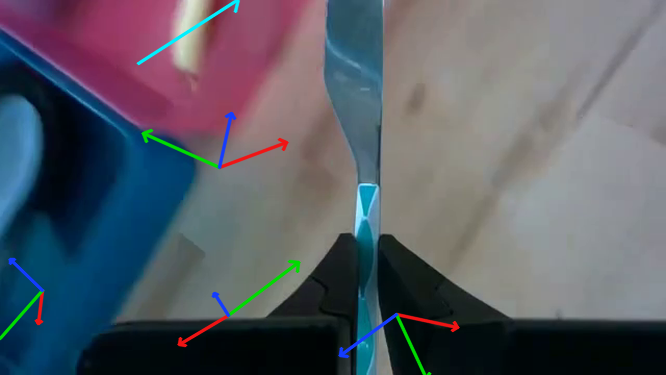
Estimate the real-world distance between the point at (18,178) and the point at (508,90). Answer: Roughly 32.0 centimeters
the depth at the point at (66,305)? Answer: Roughly 19.7 centimeters
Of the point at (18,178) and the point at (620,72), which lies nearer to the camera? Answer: The point at (620,72)
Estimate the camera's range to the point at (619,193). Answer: Roughly 18.4 centimeters
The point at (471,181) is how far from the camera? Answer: Roughly 20.1 centimeters
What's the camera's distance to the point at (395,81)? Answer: Roughly 21.1 centimeters
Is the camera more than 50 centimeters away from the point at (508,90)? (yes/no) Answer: No
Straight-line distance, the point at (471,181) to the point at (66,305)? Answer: Roughly 25.2 centimeters
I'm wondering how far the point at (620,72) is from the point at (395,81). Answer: Roughly 12.3 centimeters
